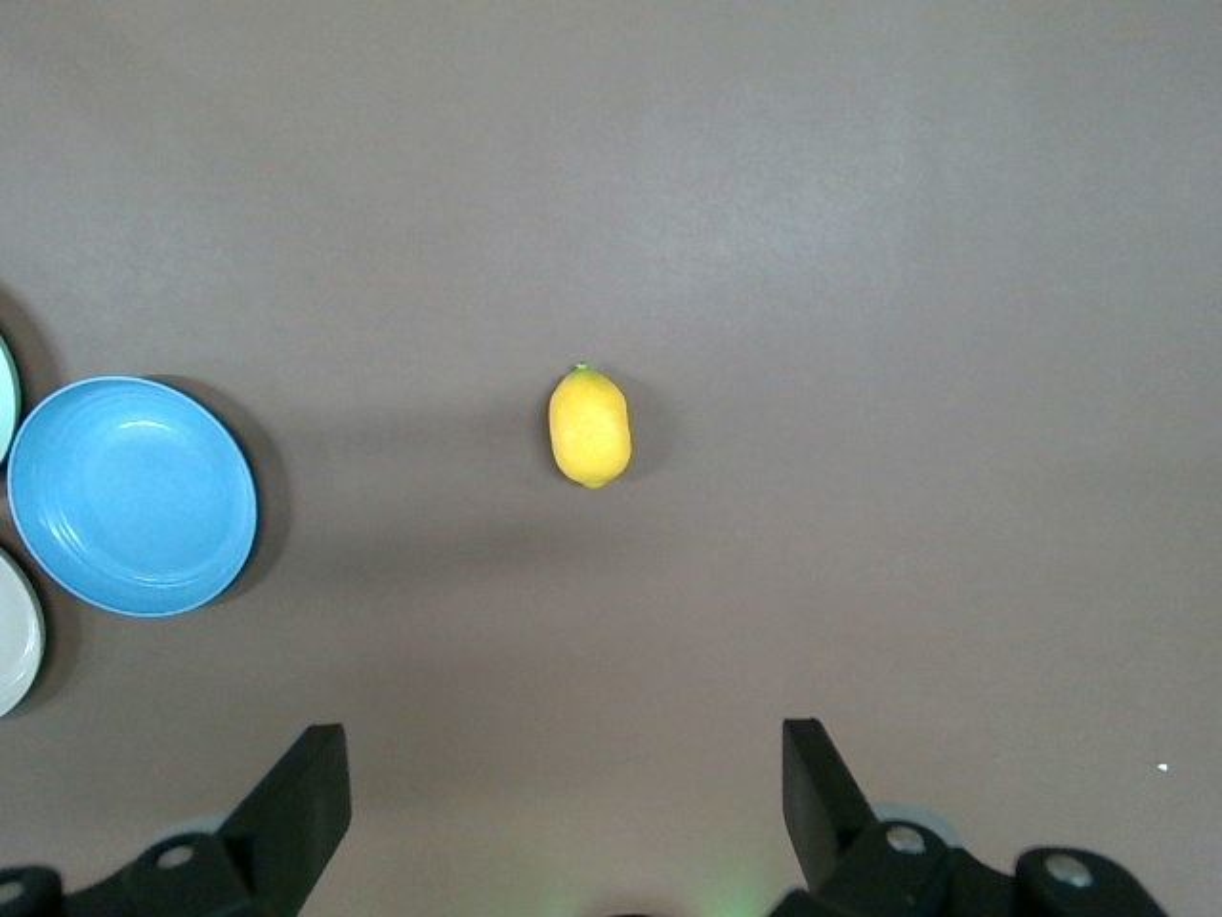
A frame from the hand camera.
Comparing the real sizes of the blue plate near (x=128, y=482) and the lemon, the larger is the blue plate.
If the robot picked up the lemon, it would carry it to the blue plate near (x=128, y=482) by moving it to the left in the frame.
